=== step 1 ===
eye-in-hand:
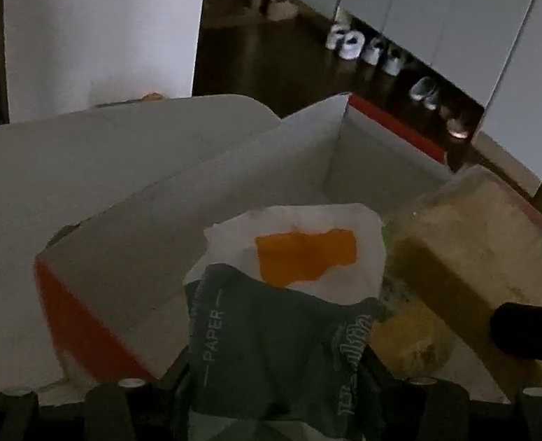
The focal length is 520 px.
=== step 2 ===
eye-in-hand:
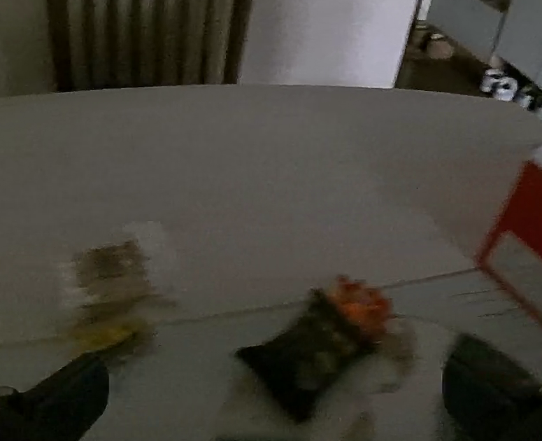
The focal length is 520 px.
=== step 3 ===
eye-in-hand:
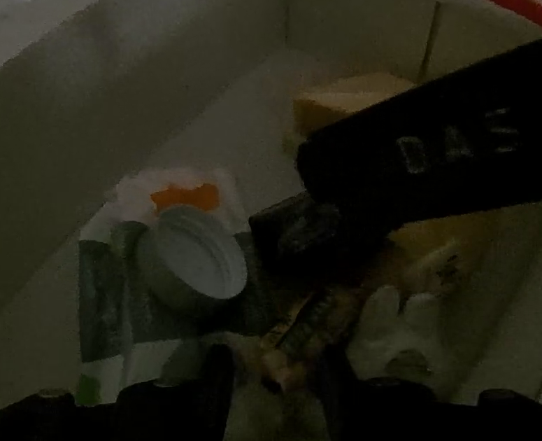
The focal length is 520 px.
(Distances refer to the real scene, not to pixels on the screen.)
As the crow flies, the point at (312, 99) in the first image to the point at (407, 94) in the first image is 0.5 m.
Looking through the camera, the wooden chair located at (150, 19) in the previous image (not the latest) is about 1.1 m away.
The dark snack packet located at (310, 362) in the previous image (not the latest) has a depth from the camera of 0.3 m.
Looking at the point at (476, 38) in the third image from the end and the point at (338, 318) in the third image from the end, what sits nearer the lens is the point at (338, 318) in the third image from the end.
